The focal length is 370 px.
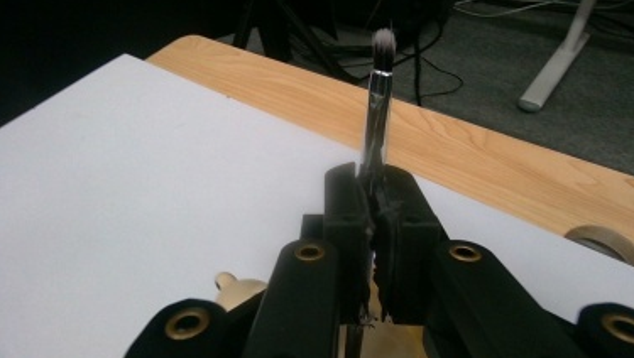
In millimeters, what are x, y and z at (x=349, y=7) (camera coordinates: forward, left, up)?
(1379, -123, 648)

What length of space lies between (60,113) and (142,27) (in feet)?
2.675

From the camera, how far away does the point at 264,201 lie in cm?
28.9

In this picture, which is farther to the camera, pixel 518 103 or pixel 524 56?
pixel 524 56

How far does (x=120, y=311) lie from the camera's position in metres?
0.247

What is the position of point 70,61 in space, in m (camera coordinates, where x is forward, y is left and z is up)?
(0.938, 0.619, 0.295)

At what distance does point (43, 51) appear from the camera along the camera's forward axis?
877mm

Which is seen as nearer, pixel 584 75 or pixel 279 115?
pixel 279 115

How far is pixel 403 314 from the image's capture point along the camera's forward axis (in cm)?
7.9

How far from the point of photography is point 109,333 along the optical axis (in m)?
0.238

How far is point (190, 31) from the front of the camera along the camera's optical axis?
4.144 ft

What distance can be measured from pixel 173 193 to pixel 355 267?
26.3 centimetres

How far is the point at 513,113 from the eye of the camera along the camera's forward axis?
119.0 cm

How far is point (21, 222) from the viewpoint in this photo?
0.312 m

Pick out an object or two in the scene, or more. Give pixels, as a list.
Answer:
- upright makeup brush (379,102)

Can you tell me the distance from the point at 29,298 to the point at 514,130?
1233 mm

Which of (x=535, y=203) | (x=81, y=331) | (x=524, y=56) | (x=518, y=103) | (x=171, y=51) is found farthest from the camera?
(x=524, y=56)

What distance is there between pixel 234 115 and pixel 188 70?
0.154 metres
